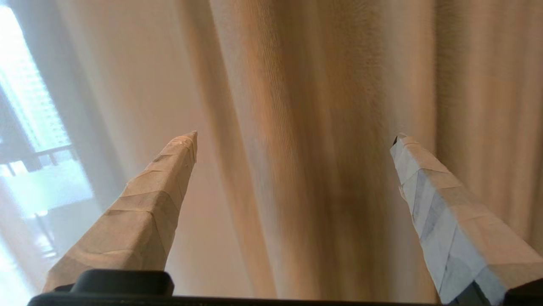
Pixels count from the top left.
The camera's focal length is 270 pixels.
[request] Guess how far point 76,57 is from the lens. Give it in cm. Format: JSON
[reply] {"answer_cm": 20.6}
[request] From where this photo was taken, how far away is point 113,106? Give it in cm. Format: JSON
[reply] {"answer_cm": 22.2}
[request] Tell me the distance from the camera to point 105,95. Give it in cm. Format: JSON
[reply] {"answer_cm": 21.7}
[request] Report the depth value at point 93,42. Give it in cm. Format: JSON
[reply] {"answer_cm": 20.2}
[request] the depth at point 80,52? Give it in cm. Format: JSON
[reply] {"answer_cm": 20.4}
